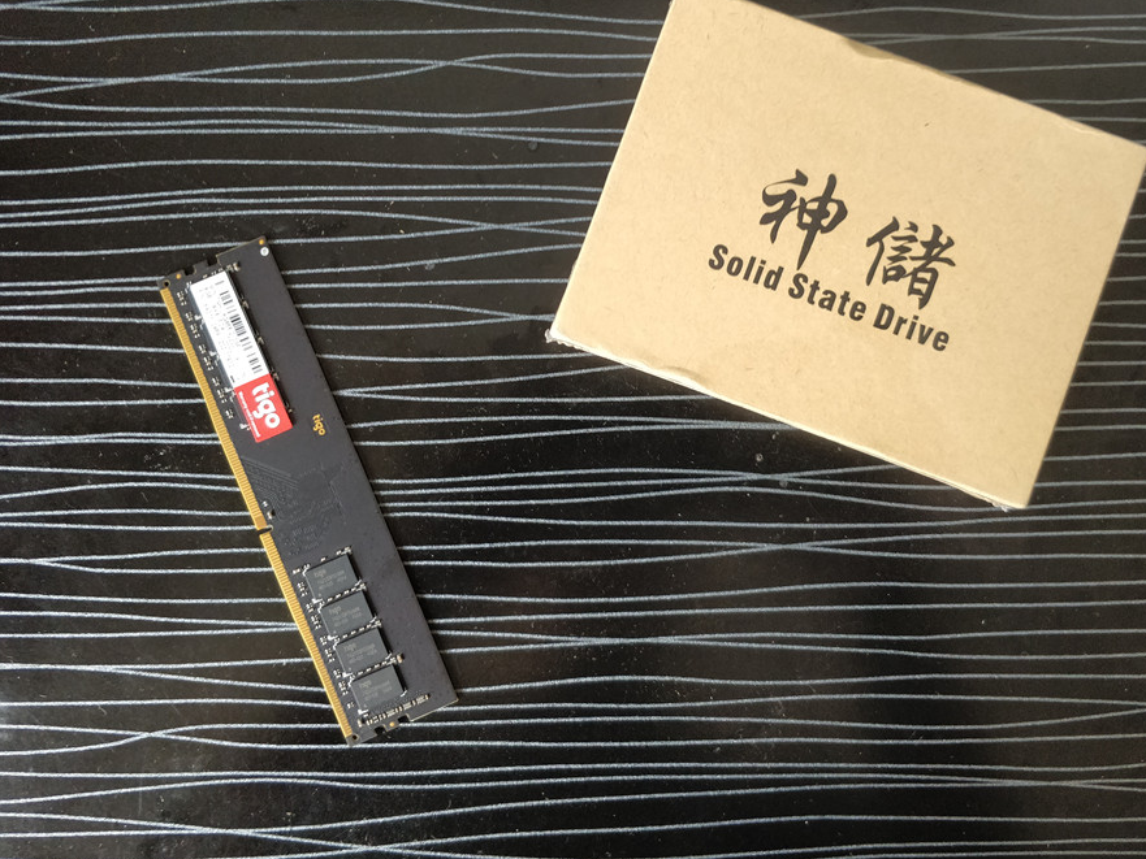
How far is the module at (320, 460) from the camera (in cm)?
25.5
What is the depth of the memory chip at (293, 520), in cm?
25.5
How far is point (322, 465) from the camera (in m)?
0.253
